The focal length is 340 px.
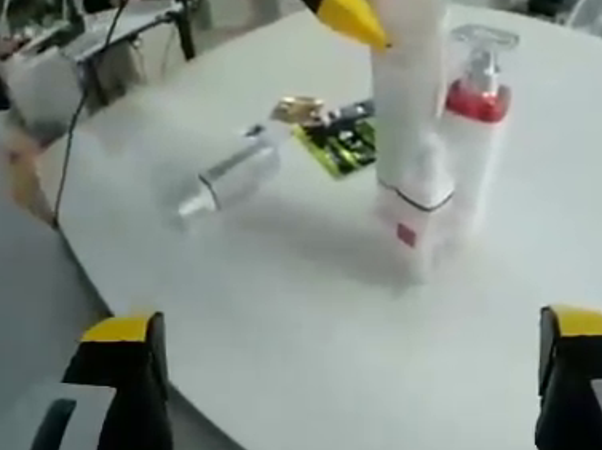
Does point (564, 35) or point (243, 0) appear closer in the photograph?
point (564, 35)

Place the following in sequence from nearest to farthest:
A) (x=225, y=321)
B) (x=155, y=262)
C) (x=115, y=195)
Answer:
(x=225, y=321) < (x=155, y=262) < (x=115, y=195)

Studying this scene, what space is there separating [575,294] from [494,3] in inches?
95.38

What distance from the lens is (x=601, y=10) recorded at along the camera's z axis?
0.93 meters

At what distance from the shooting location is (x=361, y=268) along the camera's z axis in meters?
0.26

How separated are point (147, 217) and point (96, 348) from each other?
0.908 feet

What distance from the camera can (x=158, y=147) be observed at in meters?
0.43

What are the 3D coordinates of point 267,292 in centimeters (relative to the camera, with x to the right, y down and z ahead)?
(-2.7, 5.3, 25.9)

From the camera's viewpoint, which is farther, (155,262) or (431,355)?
(155,262)

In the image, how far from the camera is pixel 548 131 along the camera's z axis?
335mm

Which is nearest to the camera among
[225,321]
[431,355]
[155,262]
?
[431,355]

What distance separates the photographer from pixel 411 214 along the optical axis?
0.19 m

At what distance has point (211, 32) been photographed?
3.33 metres

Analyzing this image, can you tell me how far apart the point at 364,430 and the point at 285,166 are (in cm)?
27.0

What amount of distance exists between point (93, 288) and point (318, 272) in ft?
0.73

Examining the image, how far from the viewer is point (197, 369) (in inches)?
8.73

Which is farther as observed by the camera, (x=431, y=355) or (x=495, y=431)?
(x=431, y=355)

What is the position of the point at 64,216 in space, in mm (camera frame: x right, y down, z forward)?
(-310, 4, 364)

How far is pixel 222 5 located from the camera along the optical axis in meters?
3.08

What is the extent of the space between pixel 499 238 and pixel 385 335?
130 mm

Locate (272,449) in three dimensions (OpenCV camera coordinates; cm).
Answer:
(-2.3, 14.1, 17.8)

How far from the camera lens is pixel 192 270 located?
0.28 meters

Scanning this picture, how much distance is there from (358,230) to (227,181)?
0.13 meters
